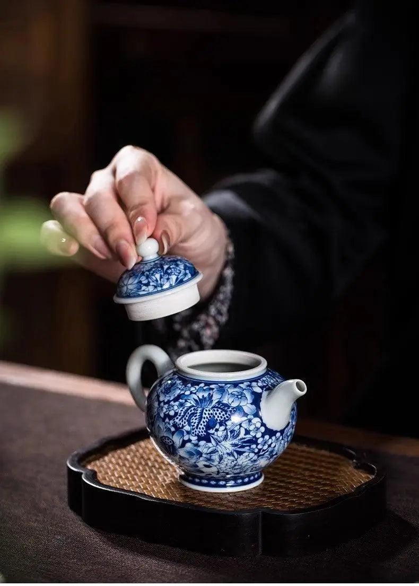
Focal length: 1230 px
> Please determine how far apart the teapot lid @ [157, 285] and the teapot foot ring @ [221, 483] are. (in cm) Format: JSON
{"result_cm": 12.6}
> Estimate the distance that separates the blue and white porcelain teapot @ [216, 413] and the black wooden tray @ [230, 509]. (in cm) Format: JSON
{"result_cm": 5.6}
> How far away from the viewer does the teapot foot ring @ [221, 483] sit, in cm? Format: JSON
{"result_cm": 74.3}
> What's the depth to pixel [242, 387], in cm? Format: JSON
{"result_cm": 73.0}
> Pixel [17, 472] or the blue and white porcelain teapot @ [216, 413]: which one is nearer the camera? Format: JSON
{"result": "blue and white porcelain teapot @ [216, 413]"}
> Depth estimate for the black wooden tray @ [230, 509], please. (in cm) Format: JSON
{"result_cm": 70.9}
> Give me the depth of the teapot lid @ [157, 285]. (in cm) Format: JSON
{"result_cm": 74.1}
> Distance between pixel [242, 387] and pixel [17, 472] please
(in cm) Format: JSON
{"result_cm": 19.9}
